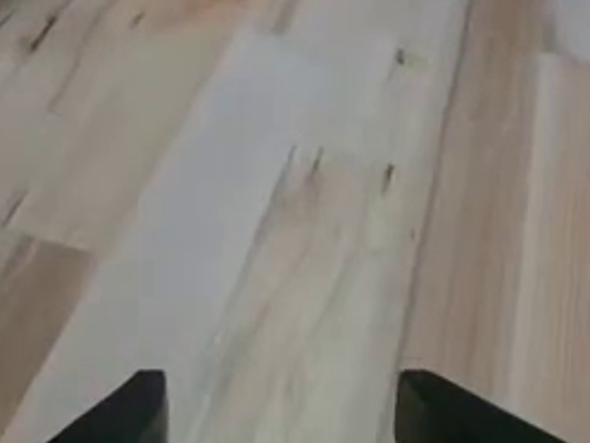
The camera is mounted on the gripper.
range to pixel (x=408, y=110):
12.6 inches
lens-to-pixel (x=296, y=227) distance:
10.5 inches
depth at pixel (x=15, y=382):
8.4 inches
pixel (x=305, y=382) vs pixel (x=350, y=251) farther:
pixel (x=350, y=251)
